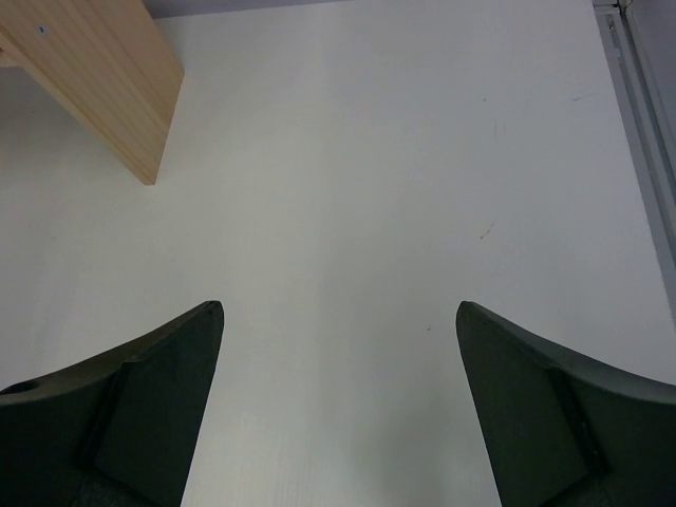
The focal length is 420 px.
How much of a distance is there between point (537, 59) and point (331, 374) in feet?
1.604

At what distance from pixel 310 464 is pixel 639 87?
603 millimetres

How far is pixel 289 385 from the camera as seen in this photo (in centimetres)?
43.0

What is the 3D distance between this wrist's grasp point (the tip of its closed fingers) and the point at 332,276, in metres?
0.320

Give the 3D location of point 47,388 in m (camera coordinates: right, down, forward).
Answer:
(-0.054, 0.024, 0.075)

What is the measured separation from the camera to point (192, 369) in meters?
0.121

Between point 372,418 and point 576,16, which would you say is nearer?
point 372,418

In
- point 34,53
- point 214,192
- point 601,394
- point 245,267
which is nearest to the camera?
point 601,394

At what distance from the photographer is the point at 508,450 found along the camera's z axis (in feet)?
0.354

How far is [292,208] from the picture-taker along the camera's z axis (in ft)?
1.670

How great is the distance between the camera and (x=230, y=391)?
43.5cm

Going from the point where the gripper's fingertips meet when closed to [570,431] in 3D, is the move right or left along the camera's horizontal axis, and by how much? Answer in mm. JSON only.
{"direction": "right", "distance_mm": 44}

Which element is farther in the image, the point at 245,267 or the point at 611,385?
the point at 245,267

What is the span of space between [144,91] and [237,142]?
0.425ft

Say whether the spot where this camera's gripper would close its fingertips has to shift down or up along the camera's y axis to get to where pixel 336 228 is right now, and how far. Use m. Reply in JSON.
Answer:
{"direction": "up", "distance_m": 0.054}

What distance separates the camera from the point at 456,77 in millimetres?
554

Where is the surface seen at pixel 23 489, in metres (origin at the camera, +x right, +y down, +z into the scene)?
(-0.047, 0.034, 0.061)

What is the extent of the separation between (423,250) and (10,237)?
21.40 inches

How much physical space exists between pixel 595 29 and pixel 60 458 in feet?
2.350

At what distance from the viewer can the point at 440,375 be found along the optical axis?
0.415 meters

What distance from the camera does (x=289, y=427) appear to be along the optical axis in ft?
1.360

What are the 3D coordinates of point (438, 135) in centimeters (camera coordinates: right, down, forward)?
(12.2, -15.5, 52.3)

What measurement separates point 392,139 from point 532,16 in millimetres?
285

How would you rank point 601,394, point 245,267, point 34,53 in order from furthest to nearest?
point 245,267
point 34,53
point 601,394

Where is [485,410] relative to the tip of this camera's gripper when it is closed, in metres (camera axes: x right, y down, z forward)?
(0.045, 0.027, -0.024)

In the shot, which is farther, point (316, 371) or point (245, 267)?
point (245, 267)

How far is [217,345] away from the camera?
0.469 feet
